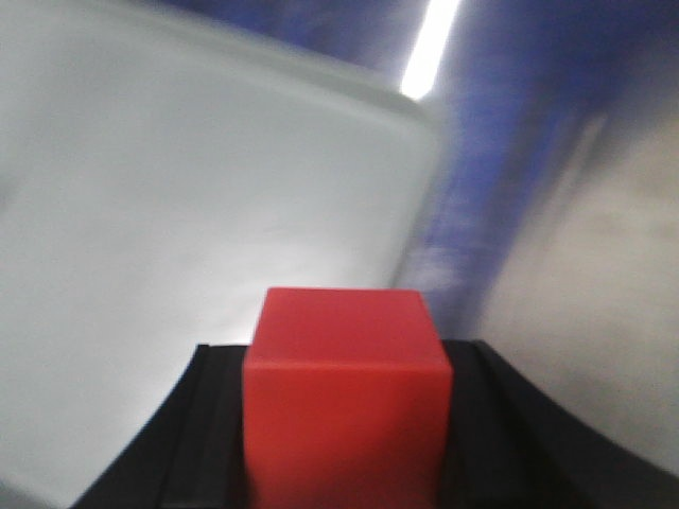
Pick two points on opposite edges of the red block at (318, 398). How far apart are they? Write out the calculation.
Actual span ≈ 3.2 cm
Edges: (244, 398), (449, 398)
Apparent span = 449 − 244 = 205 px
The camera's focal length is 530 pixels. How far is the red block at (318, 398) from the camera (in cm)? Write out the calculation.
Depth = focal length × actual span / apparent span = 530 × 3.2 / 205 = 8.3 cm
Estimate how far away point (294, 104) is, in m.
0.278
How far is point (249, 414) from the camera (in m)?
0.084
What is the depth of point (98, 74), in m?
0.292
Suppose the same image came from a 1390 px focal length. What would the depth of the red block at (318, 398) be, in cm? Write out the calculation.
Depth = focal length × actual span / apparent span = 1390 × 3.2 / 205 = 21.7 cm
